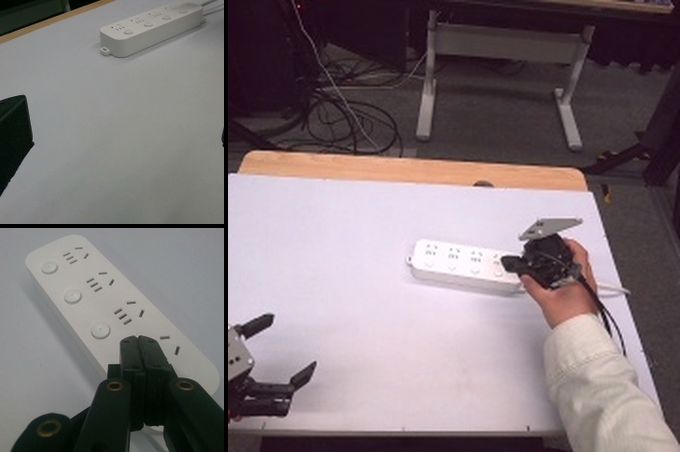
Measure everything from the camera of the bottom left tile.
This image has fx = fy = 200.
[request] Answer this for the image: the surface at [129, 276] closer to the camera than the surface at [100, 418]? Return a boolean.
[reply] False
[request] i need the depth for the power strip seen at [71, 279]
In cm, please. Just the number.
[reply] 18.2
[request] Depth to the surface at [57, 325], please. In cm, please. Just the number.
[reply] 19.8
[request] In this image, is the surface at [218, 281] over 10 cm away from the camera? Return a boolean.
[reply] True
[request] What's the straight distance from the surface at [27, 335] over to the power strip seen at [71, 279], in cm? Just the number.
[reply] 6.7
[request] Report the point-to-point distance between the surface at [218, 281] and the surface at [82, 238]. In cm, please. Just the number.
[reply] 15.4
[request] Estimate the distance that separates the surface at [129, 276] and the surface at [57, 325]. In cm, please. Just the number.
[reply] 9.6
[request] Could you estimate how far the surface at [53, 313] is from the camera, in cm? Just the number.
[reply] 20.4
